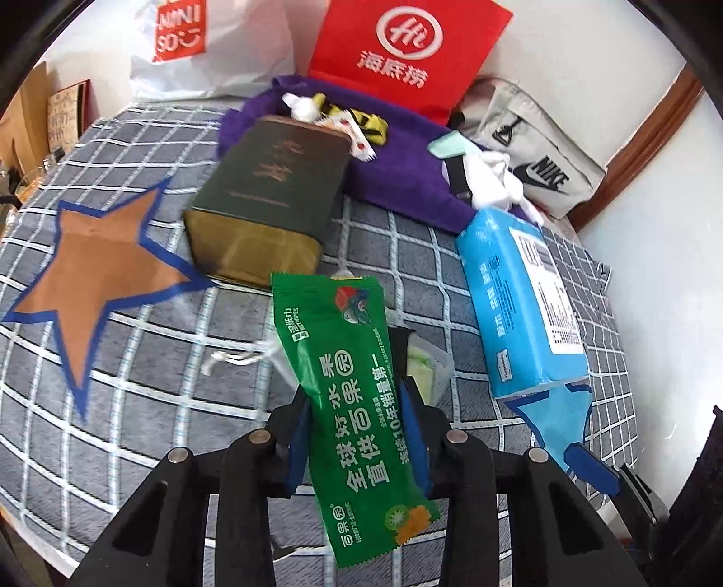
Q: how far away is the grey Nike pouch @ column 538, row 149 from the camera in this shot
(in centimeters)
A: Roughly 32.9 cm.
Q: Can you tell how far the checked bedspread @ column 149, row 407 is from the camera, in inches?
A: 4.5 in or so.
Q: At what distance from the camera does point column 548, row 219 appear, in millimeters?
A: It's about 414 mm away.
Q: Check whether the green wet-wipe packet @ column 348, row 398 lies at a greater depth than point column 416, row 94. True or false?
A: false
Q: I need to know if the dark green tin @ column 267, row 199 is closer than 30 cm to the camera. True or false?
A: true
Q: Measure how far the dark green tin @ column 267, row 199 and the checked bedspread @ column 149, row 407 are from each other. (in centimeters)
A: About 12.9 cm, straight-line.
